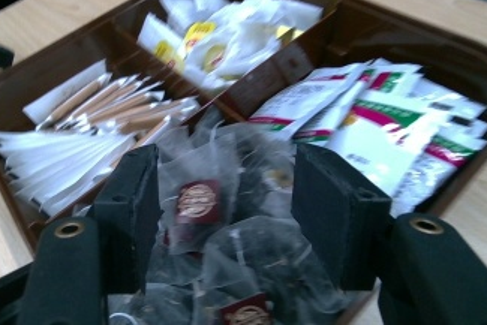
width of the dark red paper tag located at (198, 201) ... 0.019 metres
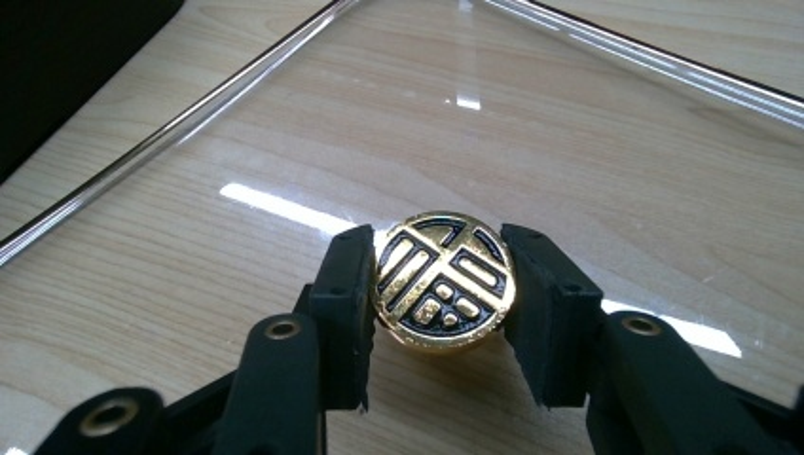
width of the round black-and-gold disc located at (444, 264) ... 0.027 metres
